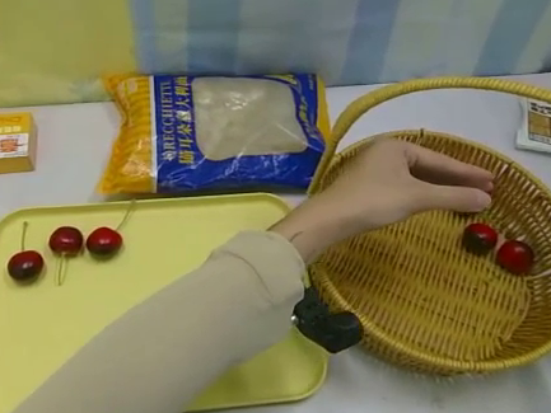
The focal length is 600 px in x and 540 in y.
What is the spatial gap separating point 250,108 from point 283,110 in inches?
1.46

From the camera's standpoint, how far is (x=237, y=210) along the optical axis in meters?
0.613

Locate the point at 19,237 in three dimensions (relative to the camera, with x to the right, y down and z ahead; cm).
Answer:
(-25.4, 3.4, 58.7)

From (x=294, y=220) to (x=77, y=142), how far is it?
33.8cm

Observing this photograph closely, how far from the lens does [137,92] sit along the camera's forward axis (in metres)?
0.647

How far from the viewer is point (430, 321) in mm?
598

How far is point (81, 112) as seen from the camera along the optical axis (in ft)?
2.255

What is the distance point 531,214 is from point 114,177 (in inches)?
16.56

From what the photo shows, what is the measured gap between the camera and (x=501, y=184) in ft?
2.085

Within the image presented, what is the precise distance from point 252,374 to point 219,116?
0.291m

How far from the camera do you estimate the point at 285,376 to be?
55.2cm

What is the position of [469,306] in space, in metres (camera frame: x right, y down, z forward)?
(0.184, 0.102, 0.612)

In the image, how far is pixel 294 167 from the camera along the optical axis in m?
0.637

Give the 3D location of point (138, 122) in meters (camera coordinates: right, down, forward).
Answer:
(-0.146, -0.098, 0.620)

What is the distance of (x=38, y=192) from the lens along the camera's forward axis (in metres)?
0.622

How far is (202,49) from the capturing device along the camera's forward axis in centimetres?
64.7
